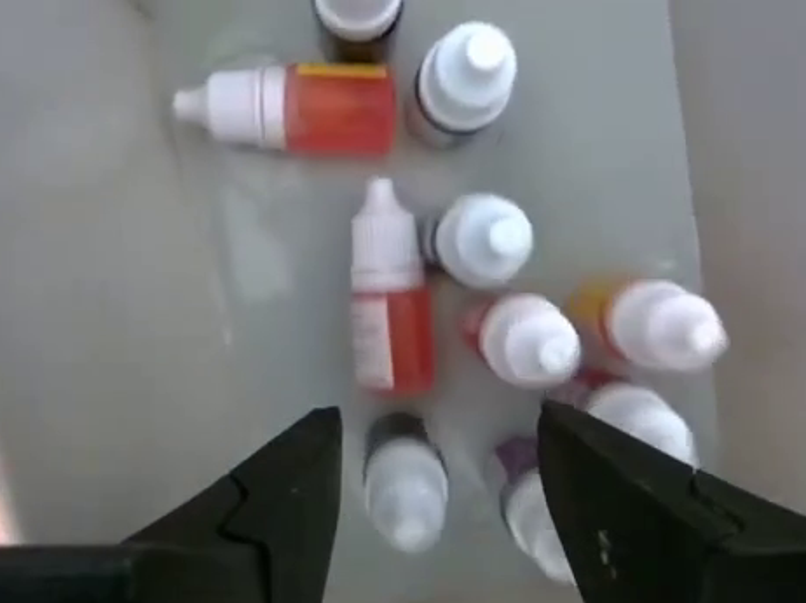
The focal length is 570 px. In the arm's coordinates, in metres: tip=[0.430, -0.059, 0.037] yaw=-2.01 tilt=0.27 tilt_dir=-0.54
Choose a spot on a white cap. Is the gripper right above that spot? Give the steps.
White cap: pixel (485, 232)
Going straight down, the gripper lands at: (423, 391)
Gap right in the picture ≈ 0.012 m
Gap up in the picture ≈ 0.036 m
Picture right, in the arm's axes = (cos(yaw), sin(yaw)) = (cos(-2.01), sin(-2.01)) = (-0.425, -0.905)
Picture up, in the arm's axes = (-sin(yaw), cos(yaw)) = (0.905, -0.425)
Move = gap right * picture right + gap up * picture up = 0.012 * (-0.425, -0.905) + 0.036 * (0.905, -0.425) = (0.027, -0.026) m
New position = tip + move = (0.430, -0.059) + (0.027, -0.026) = (0.457, -0.085) m
Distance to move = sqrt(0.027^2 + (-0.026)^2) = 0.037 m
Lined up (within 0.02 m)? 0.037 >= 0.02, so no
